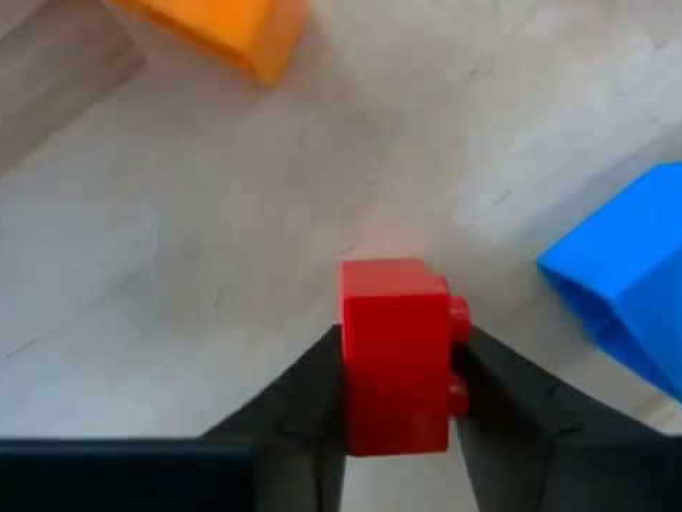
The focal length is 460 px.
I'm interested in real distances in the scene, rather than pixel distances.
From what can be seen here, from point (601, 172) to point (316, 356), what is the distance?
0.080 meters

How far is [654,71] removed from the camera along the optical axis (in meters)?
0.103

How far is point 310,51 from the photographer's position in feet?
0.336

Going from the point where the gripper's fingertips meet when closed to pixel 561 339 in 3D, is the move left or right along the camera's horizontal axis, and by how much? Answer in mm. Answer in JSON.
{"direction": "right", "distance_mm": 42}

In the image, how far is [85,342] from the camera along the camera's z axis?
11.4 cm

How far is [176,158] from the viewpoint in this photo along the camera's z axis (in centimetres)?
10.7

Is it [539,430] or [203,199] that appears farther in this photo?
[203,199]

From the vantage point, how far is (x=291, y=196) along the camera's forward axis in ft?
0.355

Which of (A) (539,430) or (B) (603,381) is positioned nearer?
(A) (539,430)

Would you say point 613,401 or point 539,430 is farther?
point 613,401

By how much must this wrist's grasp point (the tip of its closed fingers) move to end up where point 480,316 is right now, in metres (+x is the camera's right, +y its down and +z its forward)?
(0.020, -0.005, 0.005)

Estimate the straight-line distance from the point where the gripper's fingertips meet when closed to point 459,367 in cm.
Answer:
2.0

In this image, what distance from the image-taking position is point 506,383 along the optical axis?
0.072m

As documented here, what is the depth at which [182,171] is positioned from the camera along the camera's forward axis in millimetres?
107

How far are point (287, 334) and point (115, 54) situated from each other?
7.4 cm

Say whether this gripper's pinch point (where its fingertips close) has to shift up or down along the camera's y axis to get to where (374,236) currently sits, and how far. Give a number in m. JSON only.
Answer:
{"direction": "up", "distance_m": 0.025}

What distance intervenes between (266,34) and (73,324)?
83 millimetres

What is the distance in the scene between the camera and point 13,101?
0.342ft

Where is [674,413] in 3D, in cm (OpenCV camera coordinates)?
(8.9, 4.2, 11.9)

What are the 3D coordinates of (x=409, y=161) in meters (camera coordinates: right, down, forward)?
(0.016, -0.022, 0.107)

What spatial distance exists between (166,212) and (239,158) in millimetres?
21

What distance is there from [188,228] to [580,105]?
0.096m

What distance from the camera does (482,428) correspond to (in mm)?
80

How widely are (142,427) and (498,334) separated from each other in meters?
0.094

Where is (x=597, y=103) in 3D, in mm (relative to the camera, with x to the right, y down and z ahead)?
(60, -35, 104)
